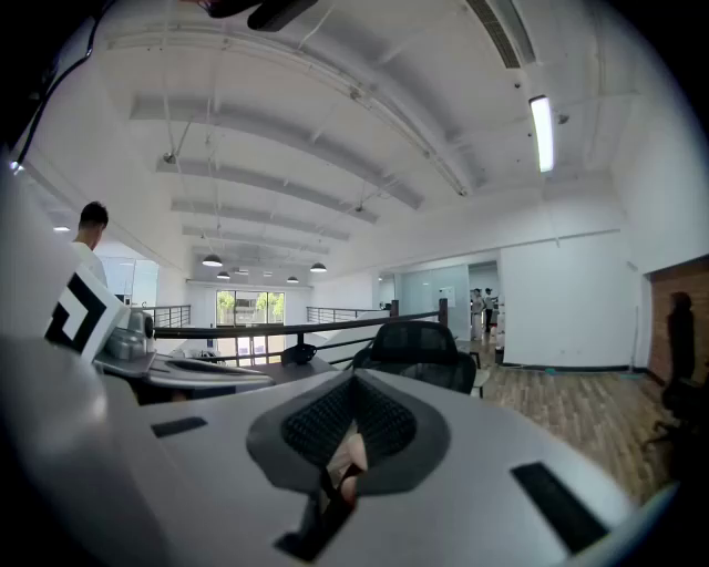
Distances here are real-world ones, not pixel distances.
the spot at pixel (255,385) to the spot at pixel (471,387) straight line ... 76 centimeters.
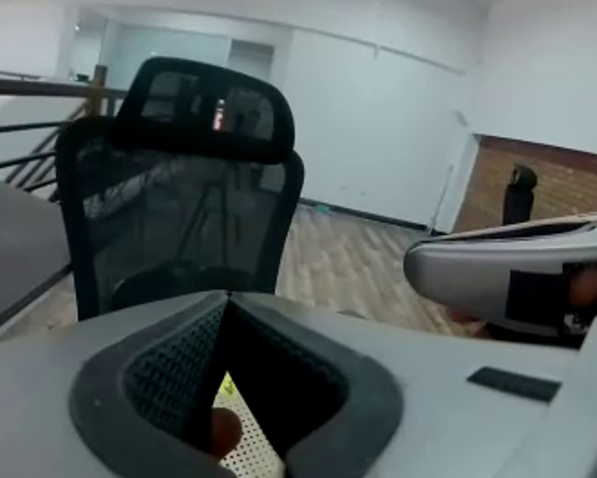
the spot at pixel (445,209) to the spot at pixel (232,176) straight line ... 379 centimeters.
